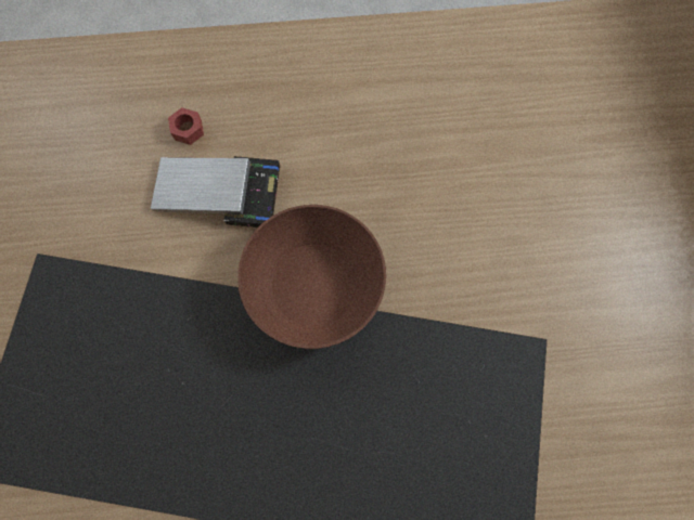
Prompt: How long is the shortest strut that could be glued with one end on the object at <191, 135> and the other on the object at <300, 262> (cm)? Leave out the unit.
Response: 14.1

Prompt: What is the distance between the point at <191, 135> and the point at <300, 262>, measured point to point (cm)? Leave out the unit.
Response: 18.1

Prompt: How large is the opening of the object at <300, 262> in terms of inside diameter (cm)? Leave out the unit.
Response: 13.3

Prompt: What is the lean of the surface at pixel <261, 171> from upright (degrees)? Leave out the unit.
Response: 90

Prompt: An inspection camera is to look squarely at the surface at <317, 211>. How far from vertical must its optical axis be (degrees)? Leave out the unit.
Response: 75

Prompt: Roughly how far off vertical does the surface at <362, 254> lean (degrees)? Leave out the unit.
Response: 35

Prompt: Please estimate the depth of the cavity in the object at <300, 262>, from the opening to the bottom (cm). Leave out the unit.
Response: 4.4

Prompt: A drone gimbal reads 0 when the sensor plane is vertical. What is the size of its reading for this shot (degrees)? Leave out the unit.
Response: 74

